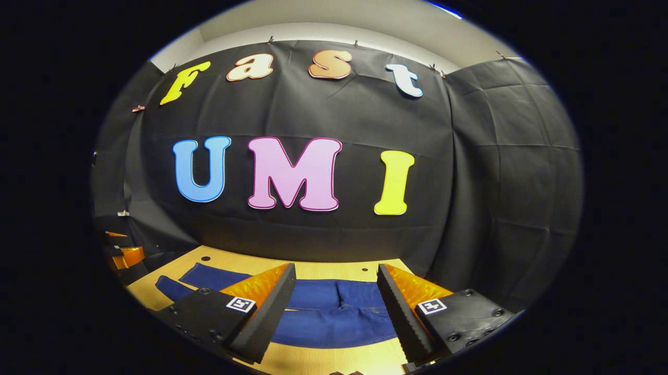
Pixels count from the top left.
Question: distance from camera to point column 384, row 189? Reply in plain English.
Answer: That's 0.651m.

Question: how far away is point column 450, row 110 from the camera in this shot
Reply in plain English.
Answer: Approximately 0.711m.

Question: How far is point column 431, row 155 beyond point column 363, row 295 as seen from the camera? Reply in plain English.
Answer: I'd say 0.227m.

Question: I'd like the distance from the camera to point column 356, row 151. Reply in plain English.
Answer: Point column 356, row 151 sits about 0.604m away.

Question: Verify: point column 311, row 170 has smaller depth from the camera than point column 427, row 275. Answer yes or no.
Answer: Yes

